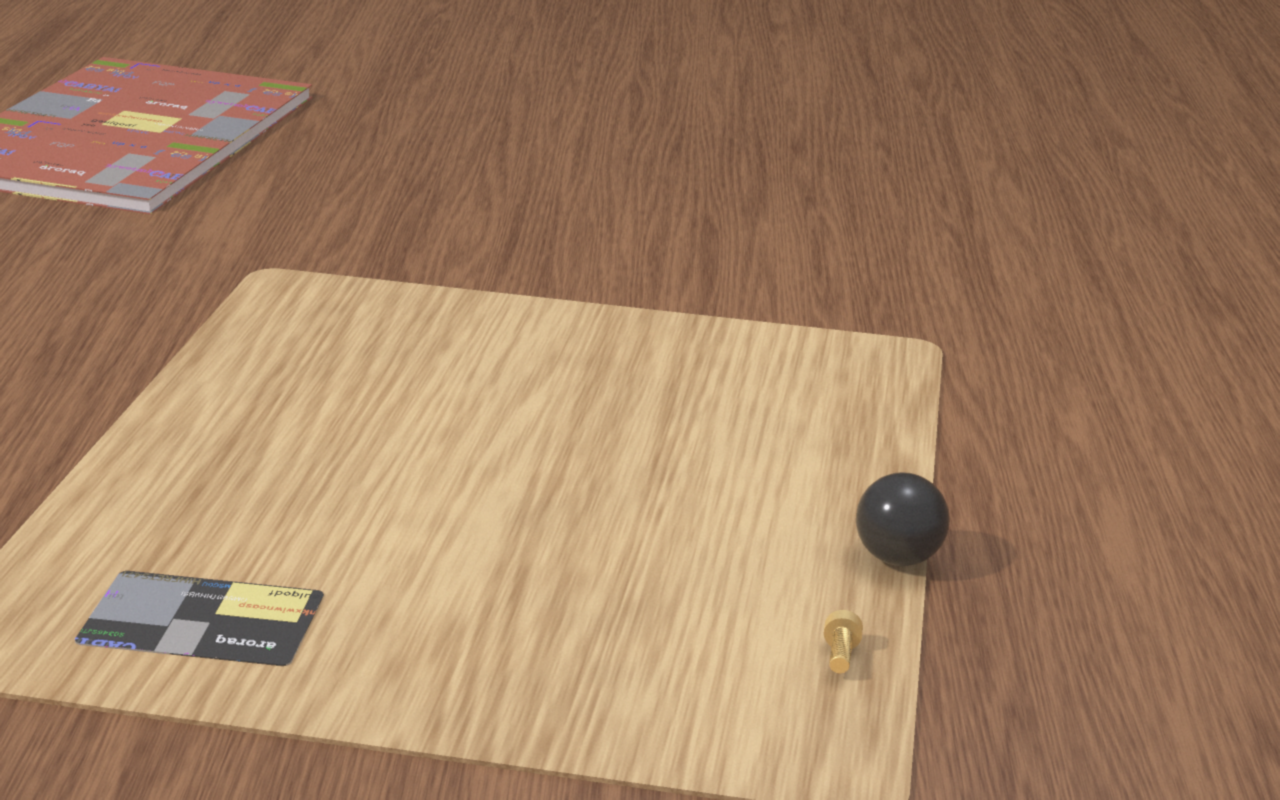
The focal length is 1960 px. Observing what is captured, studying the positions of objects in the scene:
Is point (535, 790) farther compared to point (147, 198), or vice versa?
point (147, 198)

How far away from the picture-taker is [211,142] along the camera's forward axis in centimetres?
124.8

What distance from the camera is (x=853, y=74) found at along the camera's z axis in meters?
1.471

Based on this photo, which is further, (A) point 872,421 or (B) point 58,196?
(B) point 58,196

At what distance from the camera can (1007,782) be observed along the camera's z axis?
0.712 metres

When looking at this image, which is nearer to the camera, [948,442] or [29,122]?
[948,442]

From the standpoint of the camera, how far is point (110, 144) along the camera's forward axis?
1.236 metres

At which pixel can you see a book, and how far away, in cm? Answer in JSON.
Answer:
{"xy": [135, 131], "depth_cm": 126.0}

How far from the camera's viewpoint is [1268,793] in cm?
71.3

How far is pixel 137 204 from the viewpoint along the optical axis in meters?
1.163

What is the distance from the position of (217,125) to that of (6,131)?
0.432 ft

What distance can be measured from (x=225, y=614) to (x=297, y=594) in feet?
0.101

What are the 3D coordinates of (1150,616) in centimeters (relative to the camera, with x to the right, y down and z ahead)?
(21.2, 9.0, 81.6)

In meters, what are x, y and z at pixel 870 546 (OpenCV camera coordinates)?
(0.097, 0.062, 0.827)

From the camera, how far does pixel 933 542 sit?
82.1cm

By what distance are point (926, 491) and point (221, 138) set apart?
0.617 m

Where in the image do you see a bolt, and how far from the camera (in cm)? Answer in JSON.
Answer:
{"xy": [842, 637], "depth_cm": 76.8}

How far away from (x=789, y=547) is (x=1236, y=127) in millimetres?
706

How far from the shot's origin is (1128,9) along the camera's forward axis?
1.671 m
